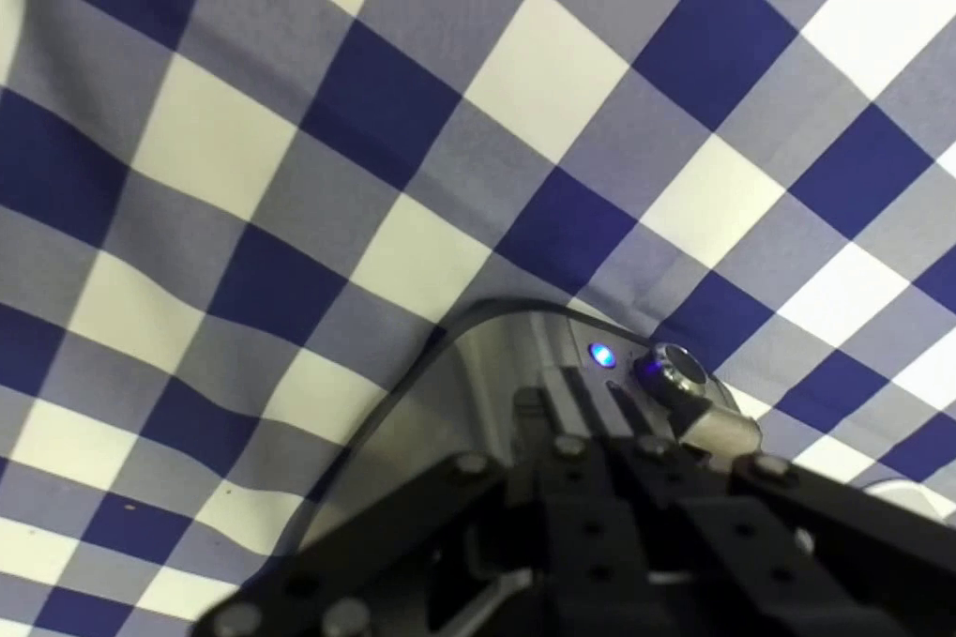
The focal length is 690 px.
width across the round knob seen at <670, 373>: 2.2 cm
depth reading for the round knob seen at <670, 373>: 25.0 cm
